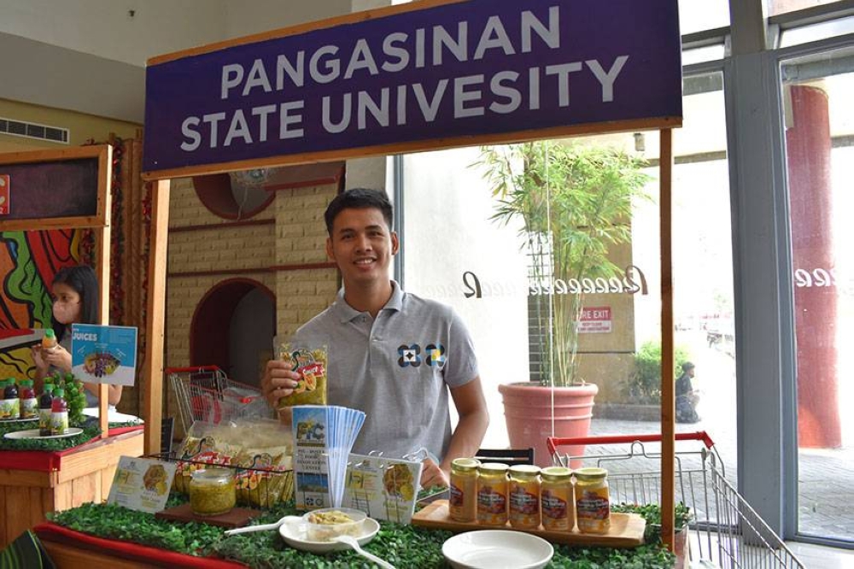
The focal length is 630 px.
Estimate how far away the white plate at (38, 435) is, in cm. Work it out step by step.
Opposite edges: (3, 435), (82, 432)
Physical size ~ 39.2 cm
Apparent size = sqrt((82 - 3)**2 + (435 - 432)**2) = 79 px
Depth = focal length * physical size / apparent size = 630 * 39.2 / 79 = 312.6 cm
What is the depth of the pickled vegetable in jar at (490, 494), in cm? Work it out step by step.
Opposite edges: (492, 462), (492, 526)
Physical size ~ 15.6 cm
Apparent size = 526 - 462 = 64 px
Depth = focal length * physical size / apparent size = 630 * 15.6 / 64 = 153.6 cm
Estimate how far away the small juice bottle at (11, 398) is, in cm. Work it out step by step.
Opposite edges: (10, 378), (10, 419)
Physical size ~ 23.1 cm
Apparent size = 419 - 378 = 41 px
Depth = focal length * physical size / apparent size = 630 * 23.1 / 41 = 355.0 cm
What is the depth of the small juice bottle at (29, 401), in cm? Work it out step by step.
Opposite edges: (28, 380), (29, 418)
Physical size ~ 21.1 cm
Apparent size = sqrt((29 - 28)**2 + (418 - 380)**2) = 38 px
Depth = focal length * physical size / apparent size = 630 * 21.1 / 38 = 349.8 cm
